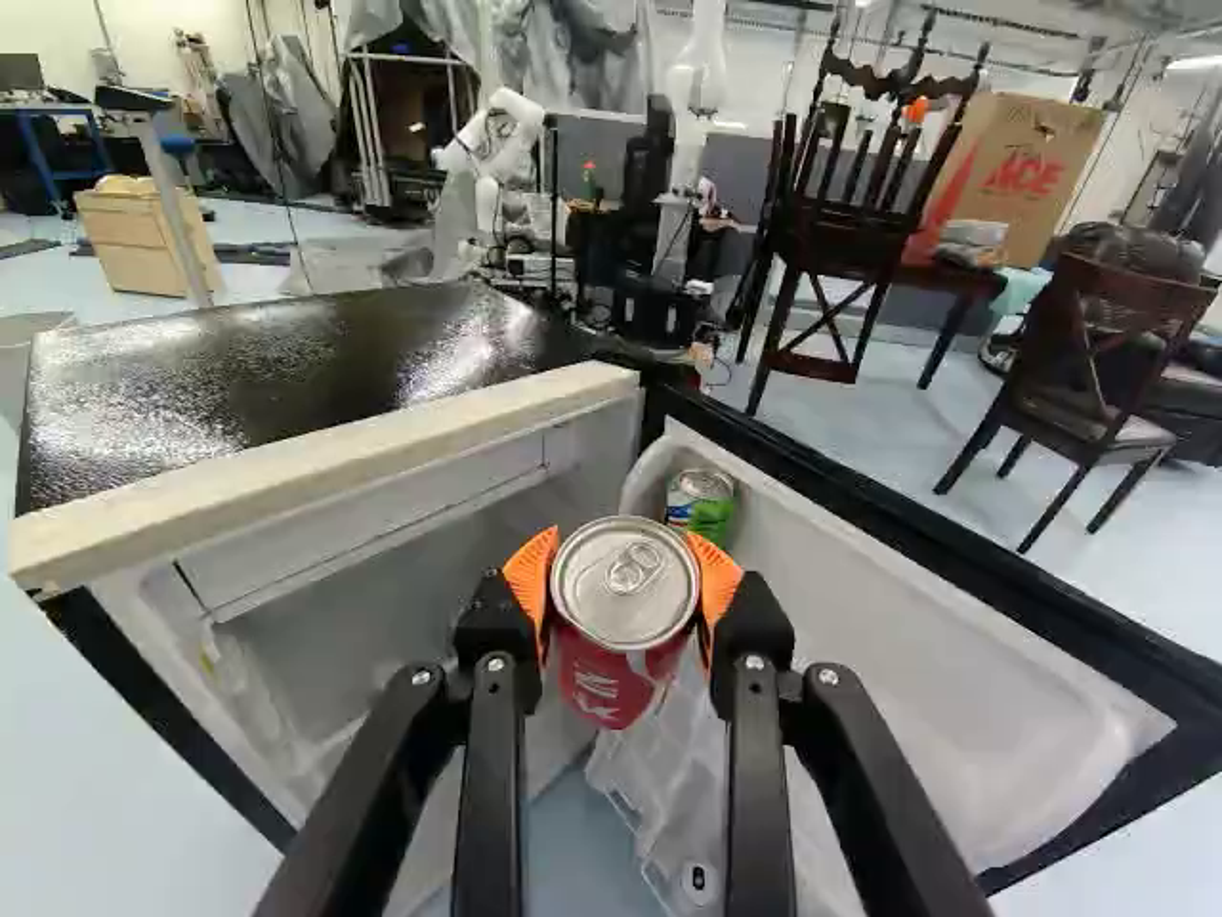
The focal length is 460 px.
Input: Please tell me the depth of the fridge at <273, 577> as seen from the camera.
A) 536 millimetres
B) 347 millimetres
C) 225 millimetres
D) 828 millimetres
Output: B
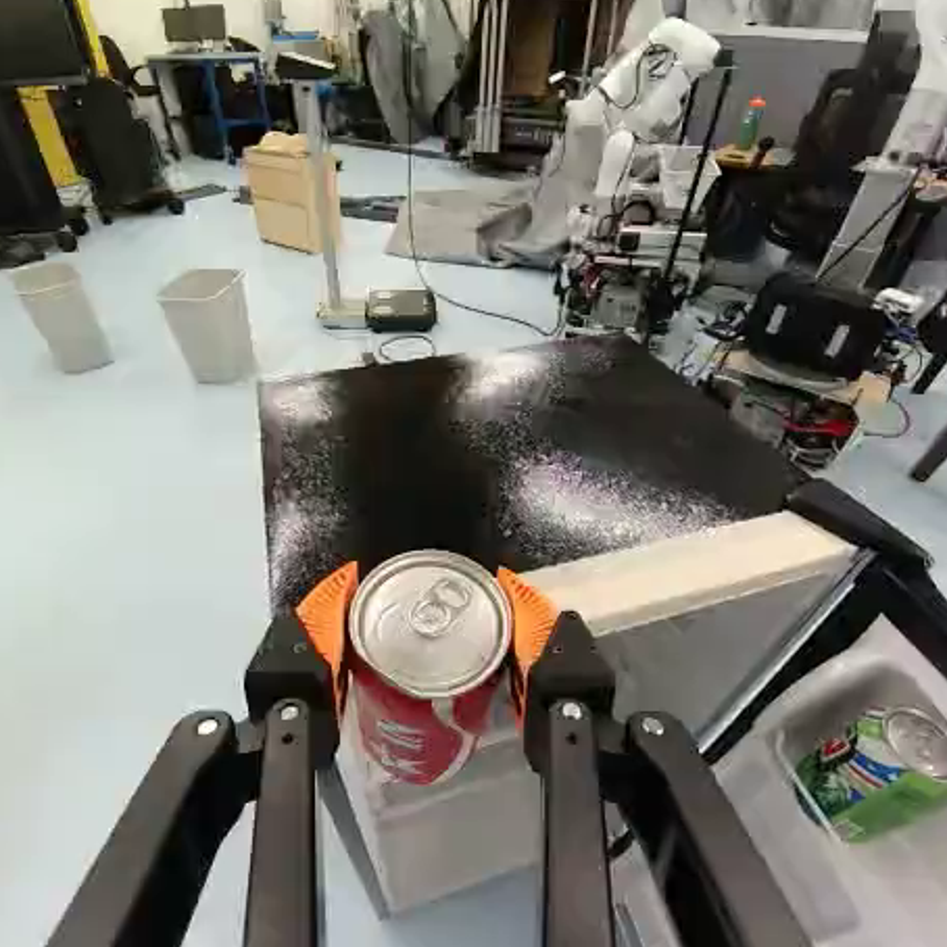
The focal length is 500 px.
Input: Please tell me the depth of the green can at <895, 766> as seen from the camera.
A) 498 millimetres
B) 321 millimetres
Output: B
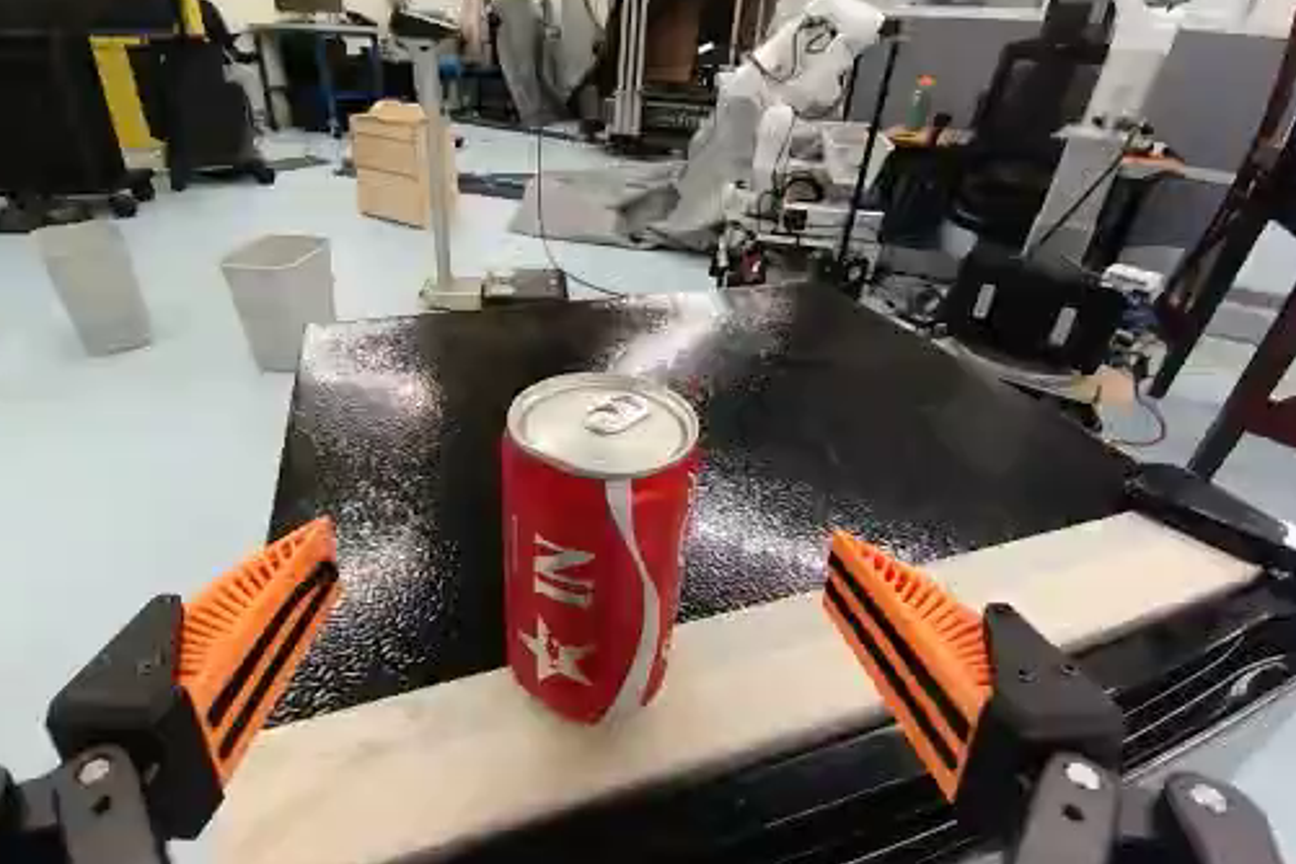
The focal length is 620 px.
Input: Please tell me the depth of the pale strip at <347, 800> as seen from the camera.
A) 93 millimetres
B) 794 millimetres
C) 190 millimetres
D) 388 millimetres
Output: C
